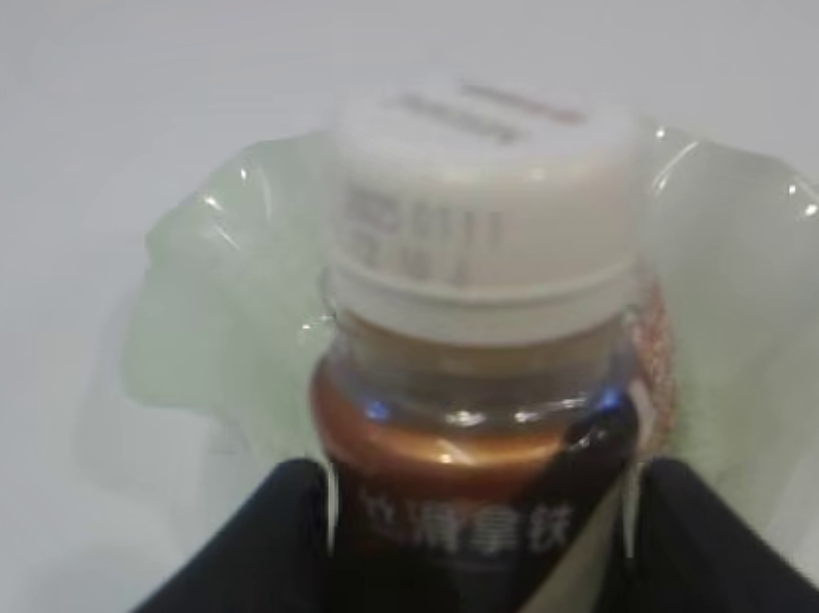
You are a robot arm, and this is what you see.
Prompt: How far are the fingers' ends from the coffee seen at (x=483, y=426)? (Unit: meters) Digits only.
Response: 0.026

